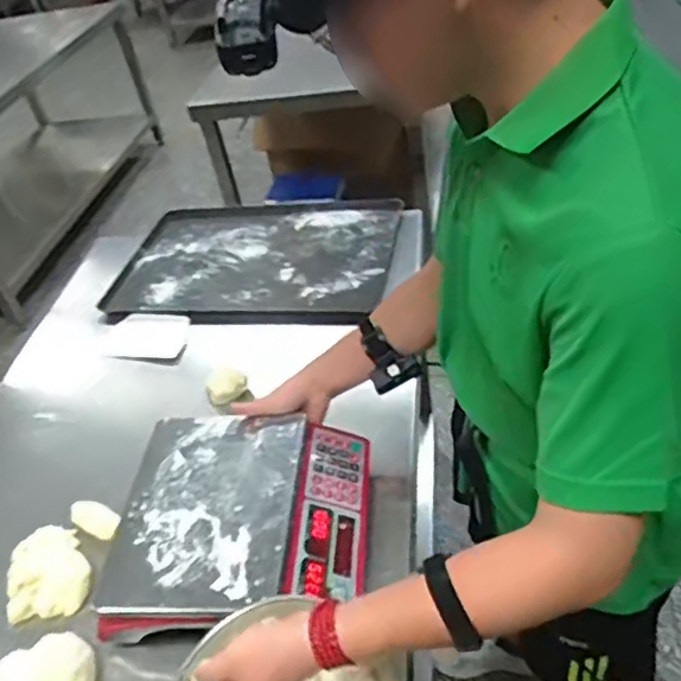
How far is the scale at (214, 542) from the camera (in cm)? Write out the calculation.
Edges: (105, 558), (368, 556)
Actual span ≈ 34.5 cm
Apparent span = sqrt((368 - 105)^2 + (558 - 556)^2) = 263 px
Focal length ≈ 680 px
Distance from the camera = focal length * actual span / apparent span = 680 * 34.5 / 263 = 89.2 cm
